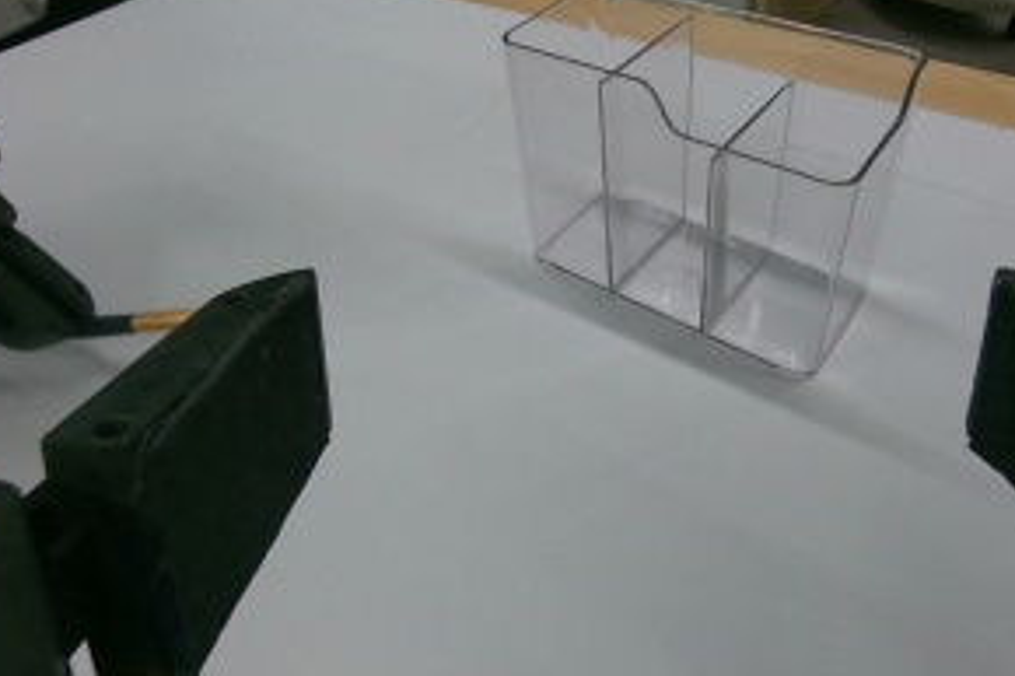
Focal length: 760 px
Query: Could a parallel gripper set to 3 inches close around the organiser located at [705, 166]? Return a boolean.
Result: false
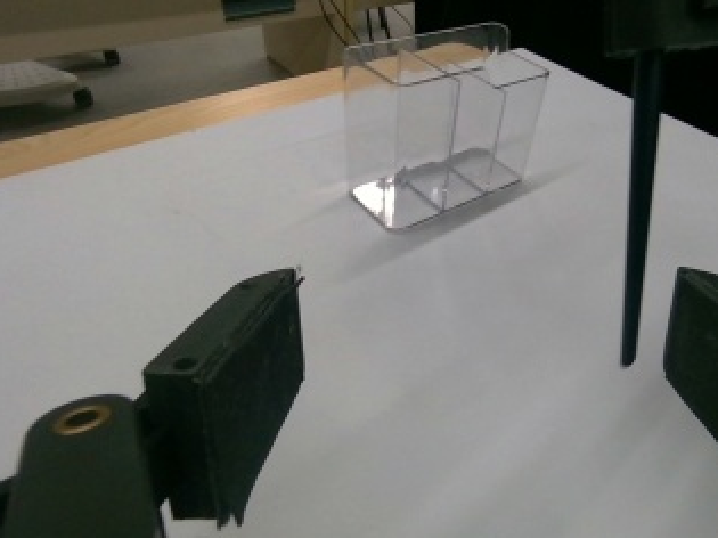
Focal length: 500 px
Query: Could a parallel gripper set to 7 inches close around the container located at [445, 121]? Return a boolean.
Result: true
